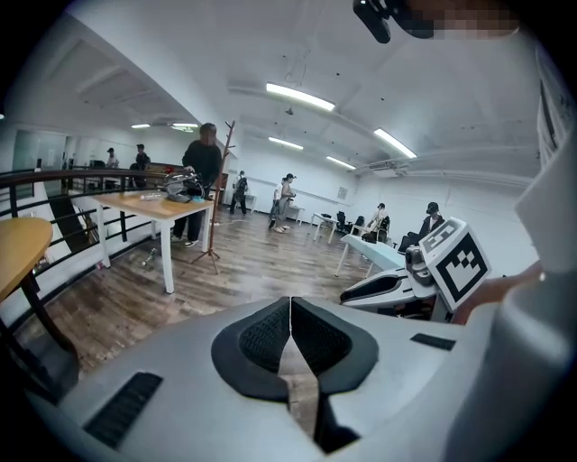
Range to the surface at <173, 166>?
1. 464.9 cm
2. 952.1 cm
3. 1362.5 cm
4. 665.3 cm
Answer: 1.
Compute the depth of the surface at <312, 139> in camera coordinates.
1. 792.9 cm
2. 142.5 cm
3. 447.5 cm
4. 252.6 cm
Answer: 3.
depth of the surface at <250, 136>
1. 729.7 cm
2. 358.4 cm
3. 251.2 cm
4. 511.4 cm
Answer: 4.
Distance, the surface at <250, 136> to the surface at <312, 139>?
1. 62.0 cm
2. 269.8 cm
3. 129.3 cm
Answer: 2.
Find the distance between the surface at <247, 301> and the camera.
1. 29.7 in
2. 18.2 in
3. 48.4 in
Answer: 3.
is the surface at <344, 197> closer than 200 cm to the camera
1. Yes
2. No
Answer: 2.
